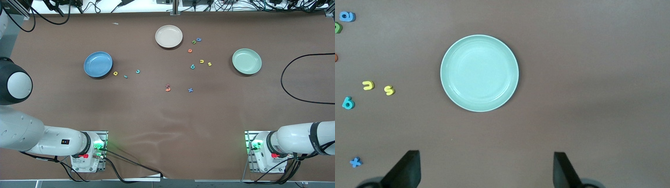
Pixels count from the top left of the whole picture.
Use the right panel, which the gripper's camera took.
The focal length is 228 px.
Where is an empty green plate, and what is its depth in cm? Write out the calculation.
Location: (453, 91)
Endpoints: (439, 73), (519, 73)
Apparent size = 519 - 439 = 80 px
Real size ≈ 20.2 cm
Depth = focal length · real size / apparent size = 228 · 20.2 / 80 = 57.6 cm
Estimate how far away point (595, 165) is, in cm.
64.8
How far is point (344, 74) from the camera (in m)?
0.599
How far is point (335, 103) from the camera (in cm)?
61.1
